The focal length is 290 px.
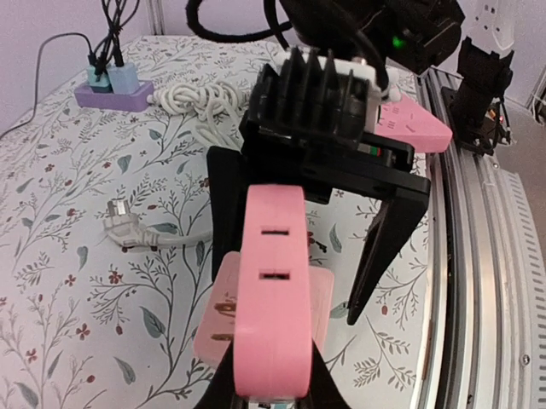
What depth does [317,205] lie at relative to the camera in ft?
0.943

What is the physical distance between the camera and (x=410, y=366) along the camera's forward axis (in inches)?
7.26

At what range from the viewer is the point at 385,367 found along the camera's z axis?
0.186 metres

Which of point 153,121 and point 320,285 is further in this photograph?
point 153,121

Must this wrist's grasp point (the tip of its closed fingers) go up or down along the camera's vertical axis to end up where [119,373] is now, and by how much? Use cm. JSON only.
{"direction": "down", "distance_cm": 8.1}

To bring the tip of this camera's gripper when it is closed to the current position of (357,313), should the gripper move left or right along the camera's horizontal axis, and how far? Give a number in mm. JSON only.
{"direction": "right", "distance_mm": 48}

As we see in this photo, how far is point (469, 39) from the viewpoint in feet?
1.011

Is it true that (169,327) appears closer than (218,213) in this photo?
No

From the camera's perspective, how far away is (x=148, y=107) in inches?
16.00

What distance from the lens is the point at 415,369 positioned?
183 mm

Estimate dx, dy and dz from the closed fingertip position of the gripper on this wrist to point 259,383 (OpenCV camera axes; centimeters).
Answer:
(-0.2, -1.3, -3.8)

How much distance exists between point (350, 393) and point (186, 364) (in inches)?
4.83

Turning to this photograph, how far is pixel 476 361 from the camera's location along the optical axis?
7.14 inches

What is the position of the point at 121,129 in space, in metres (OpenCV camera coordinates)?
(-0.211, -0.101, 0.370)

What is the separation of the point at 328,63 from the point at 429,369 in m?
0.246

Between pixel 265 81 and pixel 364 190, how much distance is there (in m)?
0.095

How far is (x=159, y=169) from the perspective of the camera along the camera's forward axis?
31.8 centimetres

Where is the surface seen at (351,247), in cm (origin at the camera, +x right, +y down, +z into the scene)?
(7.4, 4.3, 25.7)

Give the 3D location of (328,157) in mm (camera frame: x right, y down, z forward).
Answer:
(30, -22, 148)

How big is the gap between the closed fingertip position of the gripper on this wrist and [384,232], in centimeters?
8.2

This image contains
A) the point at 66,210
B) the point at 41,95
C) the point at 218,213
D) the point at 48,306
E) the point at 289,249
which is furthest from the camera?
the point at 41,95

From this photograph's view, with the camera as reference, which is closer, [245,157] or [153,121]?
[245,157]

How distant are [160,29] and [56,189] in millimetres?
636

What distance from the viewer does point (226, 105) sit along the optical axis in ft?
1.209

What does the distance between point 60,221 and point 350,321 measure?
0.992ft

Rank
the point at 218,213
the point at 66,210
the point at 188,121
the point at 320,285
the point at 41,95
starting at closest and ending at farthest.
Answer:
the point at 320,285 < the point at 218,213 < the point at 66,210 < the point at 188,121 < the point at 41,95

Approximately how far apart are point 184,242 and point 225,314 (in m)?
0.136
